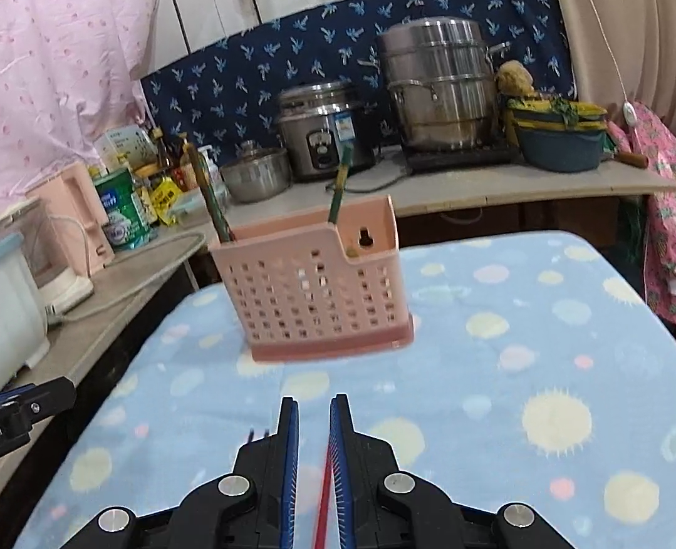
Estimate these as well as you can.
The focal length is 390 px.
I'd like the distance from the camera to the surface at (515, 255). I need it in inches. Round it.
Depth: 20 inches.
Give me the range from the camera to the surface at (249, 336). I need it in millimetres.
428 millimetres or so.
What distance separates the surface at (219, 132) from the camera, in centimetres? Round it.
Approximately 128 centimetres.
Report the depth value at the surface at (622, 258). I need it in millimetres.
About 816 millimetres.
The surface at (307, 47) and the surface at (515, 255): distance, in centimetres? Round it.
Around 97 centimetres, point to point.
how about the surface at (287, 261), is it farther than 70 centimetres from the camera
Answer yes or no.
No
